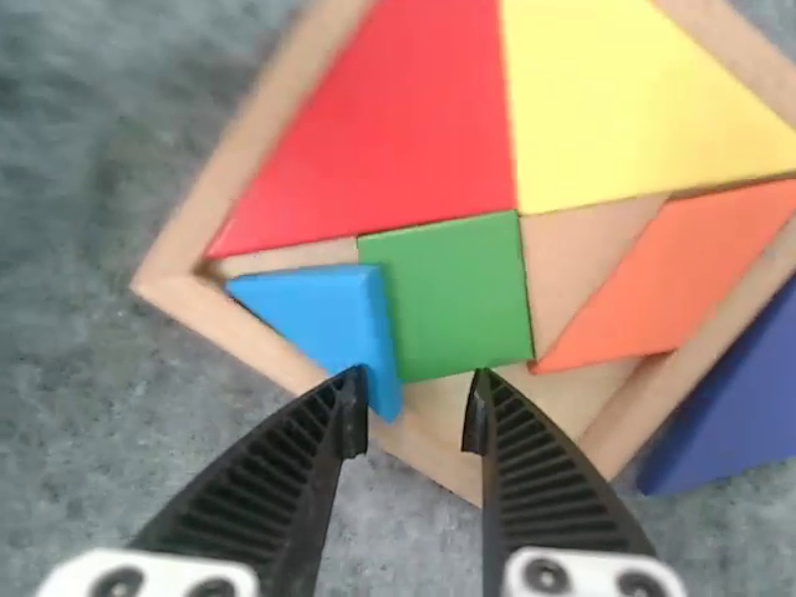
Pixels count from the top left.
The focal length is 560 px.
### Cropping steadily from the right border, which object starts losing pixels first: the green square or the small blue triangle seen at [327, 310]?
the green square

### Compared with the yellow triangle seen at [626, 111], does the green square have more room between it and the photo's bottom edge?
no

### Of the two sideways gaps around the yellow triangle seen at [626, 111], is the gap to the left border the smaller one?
no

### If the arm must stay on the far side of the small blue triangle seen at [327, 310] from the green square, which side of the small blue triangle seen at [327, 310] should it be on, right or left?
left

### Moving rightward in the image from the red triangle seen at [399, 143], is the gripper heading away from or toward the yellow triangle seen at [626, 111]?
toward

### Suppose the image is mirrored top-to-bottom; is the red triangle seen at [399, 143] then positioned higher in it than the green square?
no

